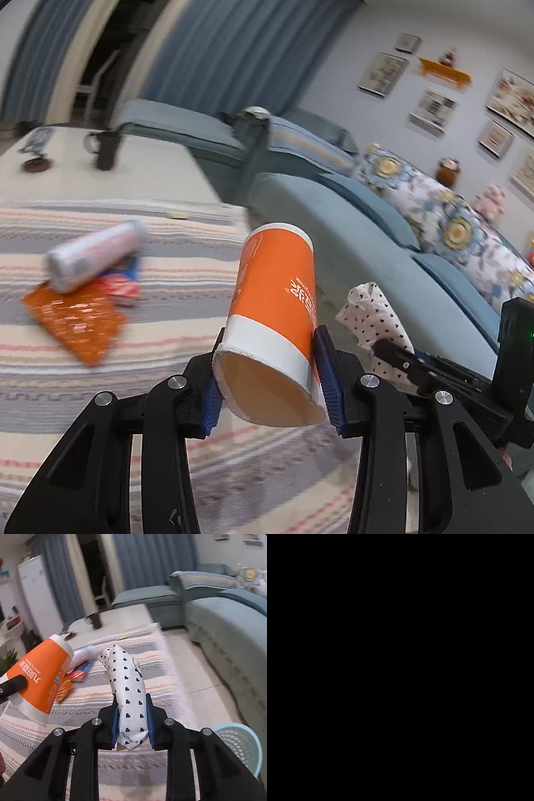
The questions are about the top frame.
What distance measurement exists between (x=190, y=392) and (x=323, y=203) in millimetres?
1039

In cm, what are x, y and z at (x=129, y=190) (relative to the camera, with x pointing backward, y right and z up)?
(-49.8, -31.4, 17.5)

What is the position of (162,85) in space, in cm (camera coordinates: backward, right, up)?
(-154.6, -87.7, 149.5)

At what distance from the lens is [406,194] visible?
1.17m

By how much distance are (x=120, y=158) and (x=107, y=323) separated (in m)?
0.61

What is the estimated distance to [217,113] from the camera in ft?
6.40

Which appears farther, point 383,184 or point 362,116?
point 362,116

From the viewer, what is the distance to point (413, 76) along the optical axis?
1.28m

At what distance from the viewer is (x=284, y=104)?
218.0 centimetres

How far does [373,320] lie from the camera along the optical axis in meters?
0.21

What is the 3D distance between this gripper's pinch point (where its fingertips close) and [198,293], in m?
0.25

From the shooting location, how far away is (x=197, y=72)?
1.60 meters

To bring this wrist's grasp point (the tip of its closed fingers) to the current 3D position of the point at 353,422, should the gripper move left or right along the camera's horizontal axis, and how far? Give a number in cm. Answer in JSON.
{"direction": "right", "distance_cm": 2.1}

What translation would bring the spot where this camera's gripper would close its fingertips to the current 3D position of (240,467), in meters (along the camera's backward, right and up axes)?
(-0.054, -0.031, -0.153)

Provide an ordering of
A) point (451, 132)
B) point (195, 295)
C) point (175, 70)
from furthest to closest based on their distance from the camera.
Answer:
point (175, 70) > point (451, 132) > point (195, 295)

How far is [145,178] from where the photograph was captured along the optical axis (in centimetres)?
58.0

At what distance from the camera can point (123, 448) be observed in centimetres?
5.2

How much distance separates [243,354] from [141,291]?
271mm

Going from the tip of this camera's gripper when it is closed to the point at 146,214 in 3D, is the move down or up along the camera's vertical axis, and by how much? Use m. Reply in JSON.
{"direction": "up", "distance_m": 0.140}

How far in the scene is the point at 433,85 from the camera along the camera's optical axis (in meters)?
1.17

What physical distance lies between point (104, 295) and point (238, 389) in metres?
0.23

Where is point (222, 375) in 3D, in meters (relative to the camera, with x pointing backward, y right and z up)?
(-0.089, -0.017, -0.041)

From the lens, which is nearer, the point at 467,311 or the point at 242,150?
the point at 467,311

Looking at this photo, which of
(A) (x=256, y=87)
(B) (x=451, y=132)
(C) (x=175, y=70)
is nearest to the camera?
(B) (x=451, y=132)

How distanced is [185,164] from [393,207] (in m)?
1.04

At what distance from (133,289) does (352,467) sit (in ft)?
1.12

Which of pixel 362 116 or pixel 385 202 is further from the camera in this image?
pixel 362 116
